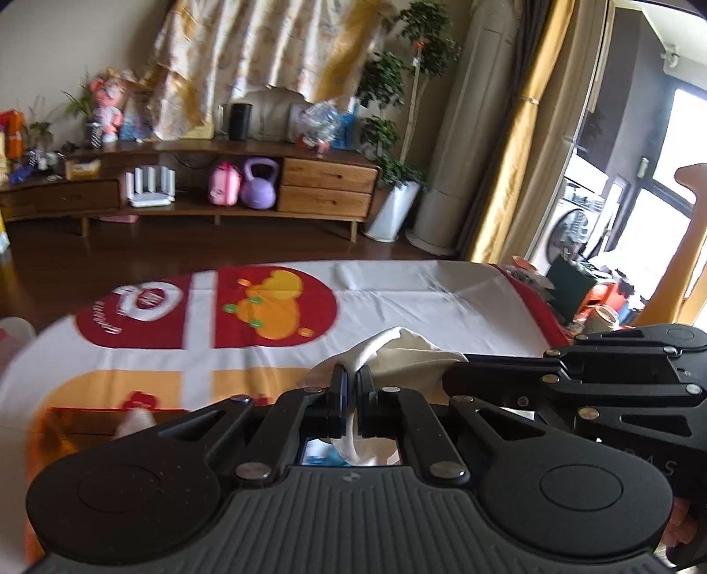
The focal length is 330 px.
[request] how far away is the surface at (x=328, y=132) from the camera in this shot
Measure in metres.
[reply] 1.622 m
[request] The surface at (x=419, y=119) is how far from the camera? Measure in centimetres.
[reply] 175.5 cm
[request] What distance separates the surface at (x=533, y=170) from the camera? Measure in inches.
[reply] 63.3 in
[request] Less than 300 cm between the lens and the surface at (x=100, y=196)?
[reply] yes
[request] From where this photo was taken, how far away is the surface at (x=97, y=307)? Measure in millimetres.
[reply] 425 mm
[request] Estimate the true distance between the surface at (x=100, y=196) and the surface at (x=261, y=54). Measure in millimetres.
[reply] 1102 mm
